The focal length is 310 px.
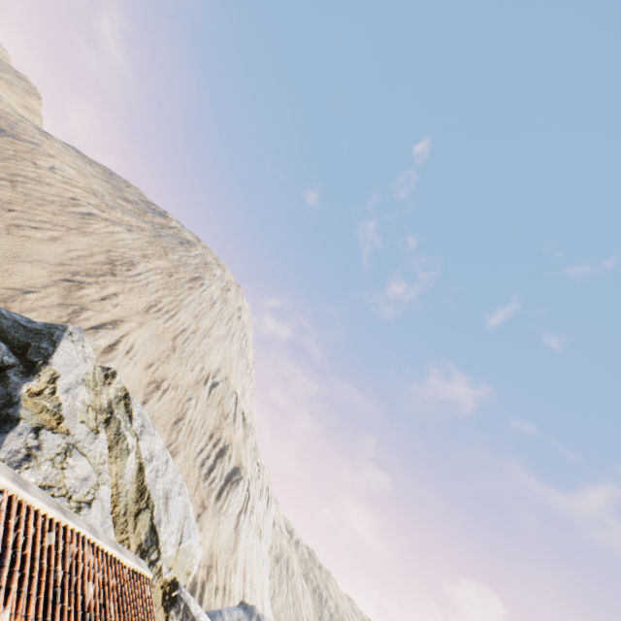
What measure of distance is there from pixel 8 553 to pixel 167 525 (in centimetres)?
1221

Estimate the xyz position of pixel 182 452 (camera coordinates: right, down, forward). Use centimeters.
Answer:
(-1442, 1607, 3509)

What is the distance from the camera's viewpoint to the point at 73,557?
15.9ft

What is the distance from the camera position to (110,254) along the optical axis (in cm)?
4216

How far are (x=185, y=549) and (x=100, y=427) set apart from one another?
704 cm

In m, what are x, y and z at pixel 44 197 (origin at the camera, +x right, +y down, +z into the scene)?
(-32.17, -13.65, 37.50)

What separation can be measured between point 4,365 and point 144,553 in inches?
350

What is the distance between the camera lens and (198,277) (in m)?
61.6

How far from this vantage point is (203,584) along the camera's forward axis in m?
27.4

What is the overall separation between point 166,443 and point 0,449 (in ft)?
90.6

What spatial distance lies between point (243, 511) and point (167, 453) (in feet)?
92.6

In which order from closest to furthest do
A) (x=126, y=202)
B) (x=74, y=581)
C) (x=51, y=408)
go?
(x=74, y=581) < (x=51, y=408) < (x=126, y=202)

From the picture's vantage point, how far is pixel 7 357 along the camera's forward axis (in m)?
11.6

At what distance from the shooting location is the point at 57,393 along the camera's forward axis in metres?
11.9

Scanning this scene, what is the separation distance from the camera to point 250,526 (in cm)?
4119

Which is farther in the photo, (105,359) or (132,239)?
(132,239)

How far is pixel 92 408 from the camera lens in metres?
13.0

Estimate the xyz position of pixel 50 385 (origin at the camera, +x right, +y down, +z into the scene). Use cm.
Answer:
(-1000, 290, 1196)

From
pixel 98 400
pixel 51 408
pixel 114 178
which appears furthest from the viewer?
pixel 114 178

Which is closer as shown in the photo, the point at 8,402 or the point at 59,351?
the point at 8,402

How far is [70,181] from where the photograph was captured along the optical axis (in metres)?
45.2

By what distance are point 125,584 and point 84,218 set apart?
156 feet
